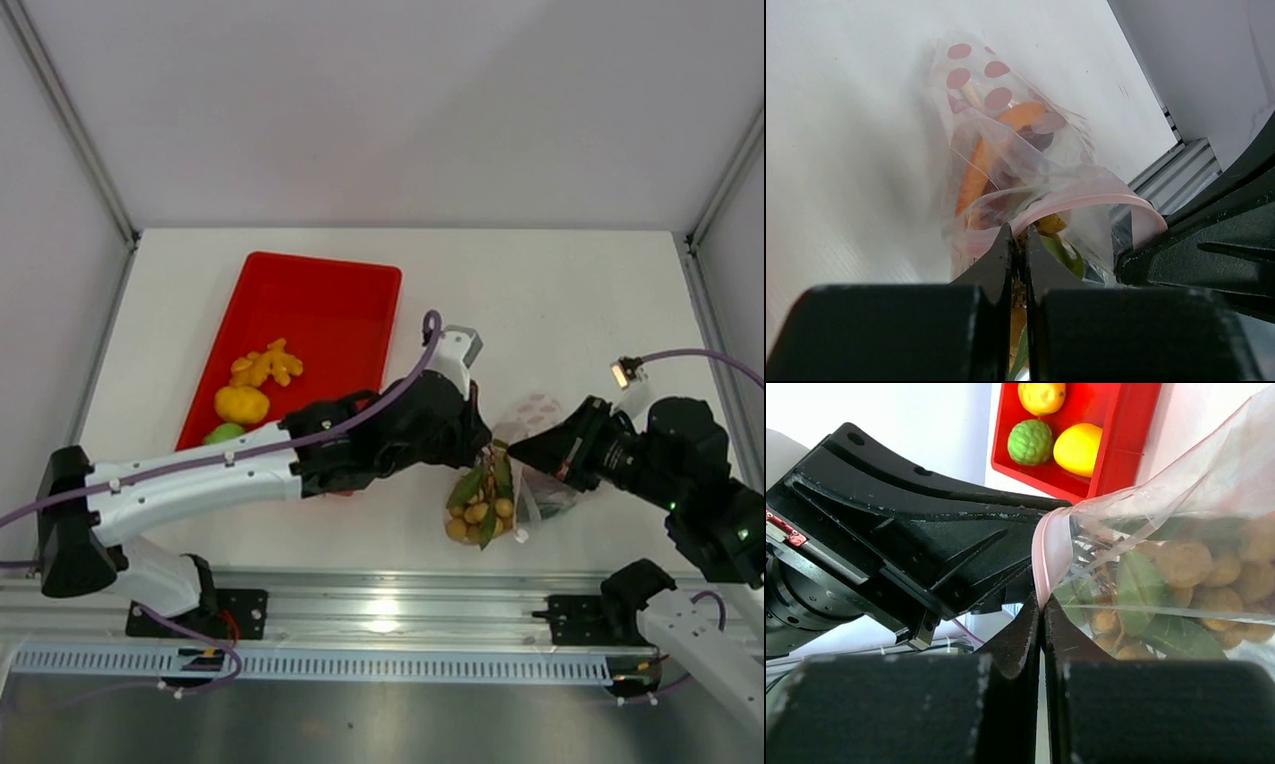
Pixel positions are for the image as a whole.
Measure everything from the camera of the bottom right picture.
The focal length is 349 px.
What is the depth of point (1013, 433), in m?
0.544
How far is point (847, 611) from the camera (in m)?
0.194
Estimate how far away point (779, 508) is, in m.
0.135
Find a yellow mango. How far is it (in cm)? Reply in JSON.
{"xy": [1077, 446], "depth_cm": 43.5}
